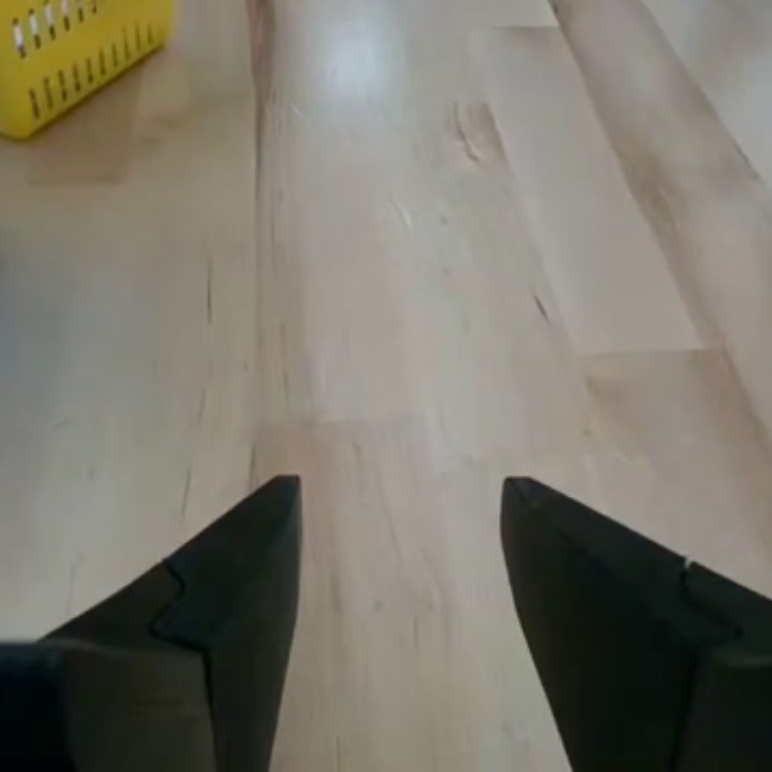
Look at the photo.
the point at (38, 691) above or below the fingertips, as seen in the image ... below
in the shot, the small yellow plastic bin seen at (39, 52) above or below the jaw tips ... above
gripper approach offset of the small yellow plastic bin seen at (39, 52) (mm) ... 166
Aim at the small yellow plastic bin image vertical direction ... up
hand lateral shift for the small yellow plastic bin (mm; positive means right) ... -115
